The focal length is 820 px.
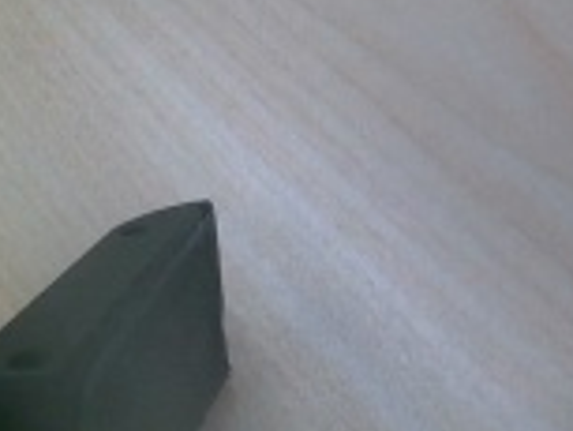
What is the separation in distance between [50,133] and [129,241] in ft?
0.169

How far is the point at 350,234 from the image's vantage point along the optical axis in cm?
12.0

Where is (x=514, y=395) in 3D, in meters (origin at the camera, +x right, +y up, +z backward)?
(0.031, -0.024, -0.106)

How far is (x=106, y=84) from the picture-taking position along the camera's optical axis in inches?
5.36

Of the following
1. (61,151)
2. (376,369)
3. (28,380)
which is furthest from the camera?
(61,151)

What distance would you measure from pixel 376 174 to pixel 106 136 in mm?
41

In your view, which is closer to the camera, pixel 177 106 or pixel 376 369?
pixel 376 369

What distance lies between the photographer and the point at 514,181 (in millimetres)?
121

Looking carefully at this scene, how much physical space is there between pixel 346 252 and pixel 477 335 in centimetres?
2.2

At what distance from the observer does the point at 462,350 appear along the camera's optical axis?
11.0 cm

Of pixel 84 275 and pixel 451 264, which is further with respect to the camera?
pixel 451 264

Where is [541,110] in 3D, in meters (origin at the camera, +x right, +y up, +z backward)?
(0.041, 0.017, -0.126)

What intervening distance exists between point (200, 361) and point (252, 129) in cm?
4.5

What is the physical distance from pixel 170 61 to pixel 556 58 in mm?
63

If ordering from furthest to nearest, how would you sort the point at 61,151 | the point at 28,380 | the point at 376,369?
the point at 61,151
the point at 376,369
the point at 28,380

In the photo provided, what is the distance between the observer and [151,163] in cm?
12.9

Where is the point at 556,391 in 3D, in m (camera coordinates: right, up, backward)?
(0.036, -0.024, -0.106)

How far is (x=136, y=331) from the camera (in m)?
0.075

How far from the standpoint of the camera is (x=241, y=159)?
0.418 feet

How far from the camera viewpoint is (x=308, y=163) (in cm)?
12.6

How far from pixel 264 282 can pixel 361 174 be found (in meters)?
0.022

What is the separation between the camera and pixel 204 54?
0.137 m

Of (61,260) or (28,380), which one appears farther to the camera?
(61,260)
